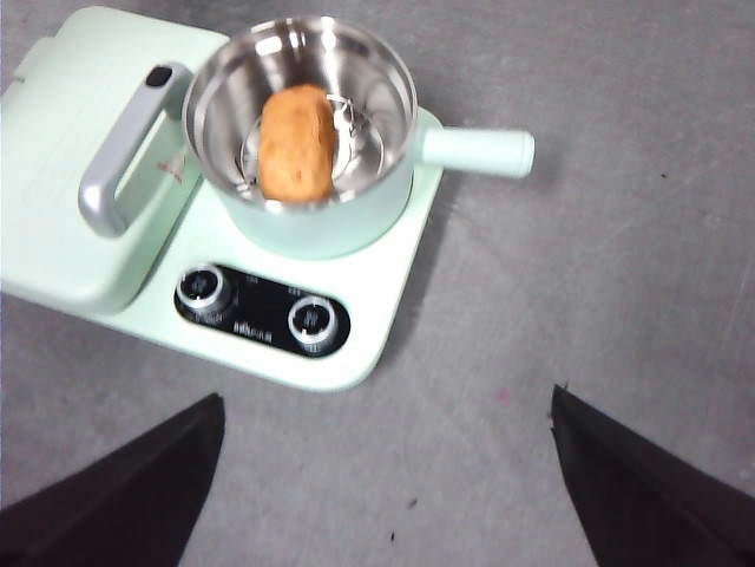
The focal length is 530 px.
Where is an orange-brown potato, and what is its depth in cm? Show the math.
Position in the image: (297, 132)
Endpoints: (260, 140), (333, 146)
Size in pixels = √((333 − 260)² + (146 − 140)²) = 73 px
Physical size ≈ 4.8 cm
Depth = focal length × physical size / size in pixels = 530 × 4.8 / 73 = 34.8 cm
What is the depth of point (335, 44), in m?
0.370
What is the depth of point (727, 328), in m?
0.438
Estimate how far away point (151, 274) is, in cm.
40.3
